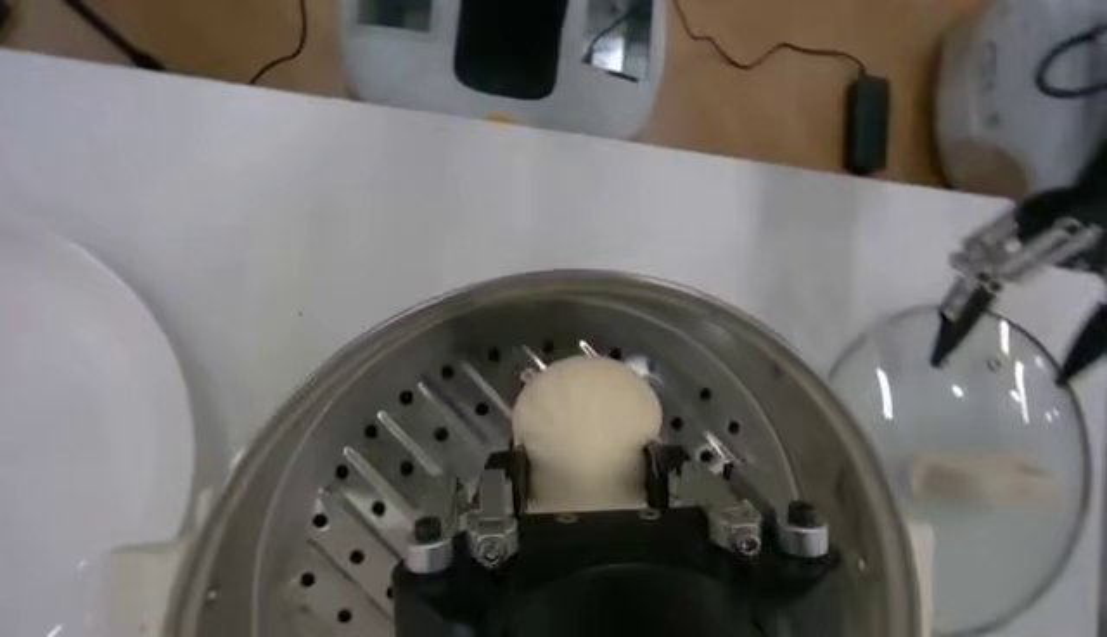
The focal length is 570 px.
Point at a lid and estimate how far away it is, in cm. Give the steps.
Pixel: (974, 424)
Edge pixels: (919, 309), (1039, 594)
Span in the image = √((1039 - 919)² + (594 - 309)²) = 309 px
Physical span ≈ 27.1 cm
Distance from the camera = focal length × physical span / span in the image = 570 × 27.1 / 309 = 50.0 cm
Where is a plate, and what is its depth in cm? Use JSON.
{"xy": [97, 450], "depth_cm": 37.0}
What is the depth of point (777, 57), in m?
1.25
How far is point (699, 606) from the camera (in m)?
0.12
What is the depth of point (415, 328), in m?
0.21
